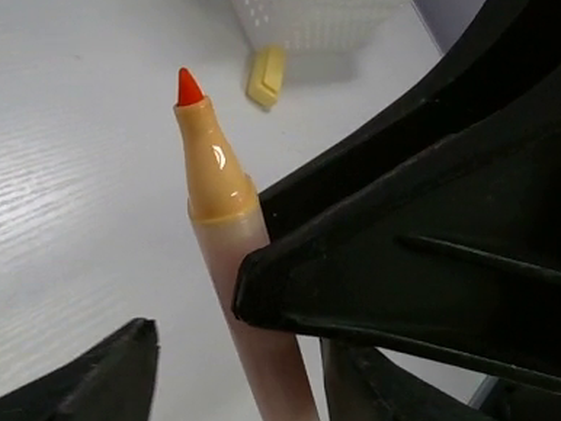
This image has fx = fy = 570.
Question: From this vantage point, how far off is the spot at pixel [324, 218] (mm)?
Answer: Approx. 112 mm

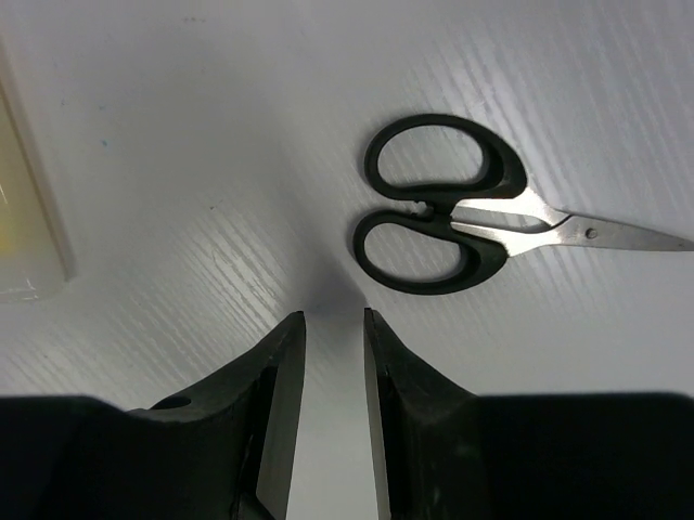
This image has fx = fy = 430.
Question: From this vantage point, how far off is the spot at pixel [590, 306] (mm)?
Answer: Approx. 151 mm

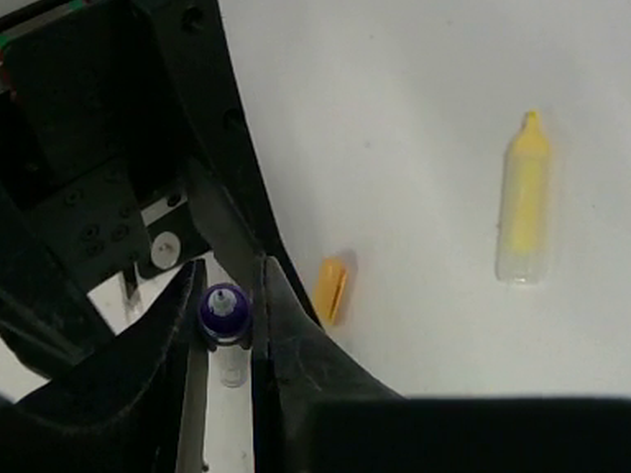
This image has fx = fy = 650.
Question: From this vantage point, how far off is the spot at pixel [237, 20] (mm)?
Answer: Approx. 531 mm

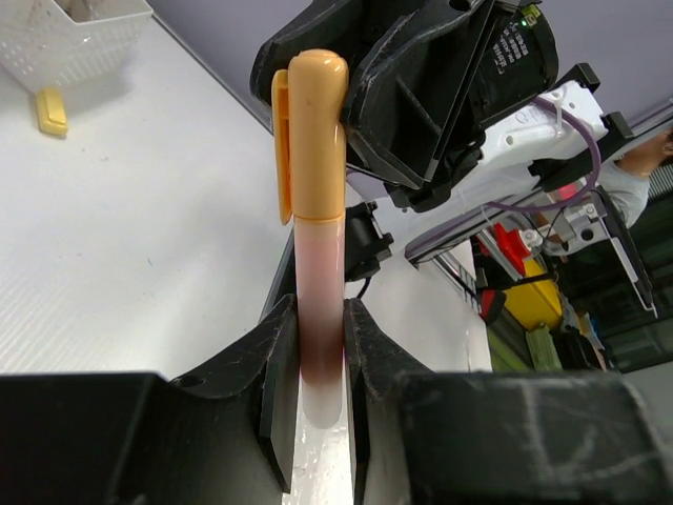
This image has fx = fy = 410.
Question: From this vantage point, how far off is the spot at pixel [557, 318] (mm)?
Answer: Approx. 3925 mm

